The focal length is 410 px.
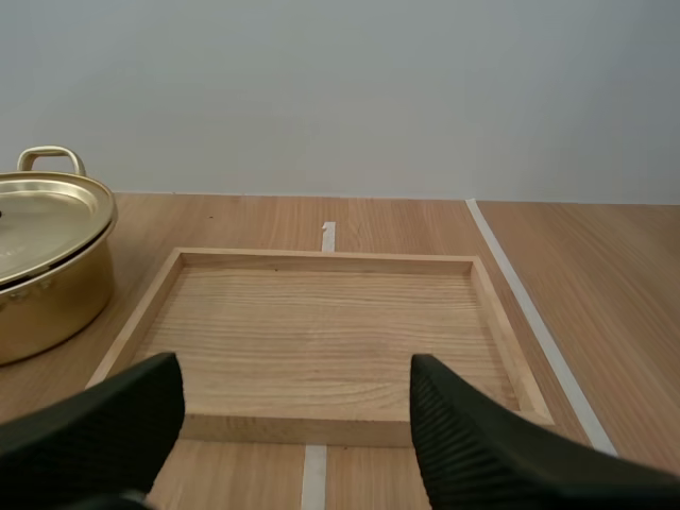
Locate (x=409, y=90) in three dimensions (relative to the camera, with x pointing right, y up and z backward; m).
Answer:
(0.068, 0.170, -0.414)

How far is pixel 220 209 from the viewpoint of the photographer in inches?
17.89

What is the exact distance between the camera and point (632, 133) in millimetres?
436

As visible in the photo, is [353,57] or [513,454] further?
[353,57]

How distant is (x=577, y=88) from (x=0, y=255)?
1.660 ft

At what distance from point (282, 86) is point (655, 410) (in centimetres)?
40.2

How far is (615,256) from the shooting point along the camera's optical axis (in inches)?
15.39

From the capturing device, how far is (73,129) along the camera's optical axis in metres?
0.440

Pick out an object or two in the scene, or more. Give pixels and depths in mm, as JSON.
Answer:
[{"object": "tray", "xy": [320, 258], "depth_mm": 344}, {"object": "pot", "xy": [43, 288], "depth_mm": 253}]

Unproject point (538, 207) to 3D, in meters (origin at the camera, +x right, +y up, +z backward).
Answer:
(0.225, 0.059, -0.472)

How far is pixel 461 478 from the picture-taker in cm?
7.6

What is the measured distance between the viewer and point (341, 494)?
207 mm

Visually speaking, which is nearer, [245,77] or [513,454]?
[513,454]

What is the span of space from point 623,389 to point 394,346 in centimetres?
14.9

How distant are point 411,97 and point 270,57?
14.5cm

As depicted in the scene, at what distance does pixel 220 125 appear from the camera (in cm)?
43.7

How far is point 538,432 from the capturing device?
2.75 inches

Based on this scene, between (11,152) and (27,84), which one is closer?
(27,84)
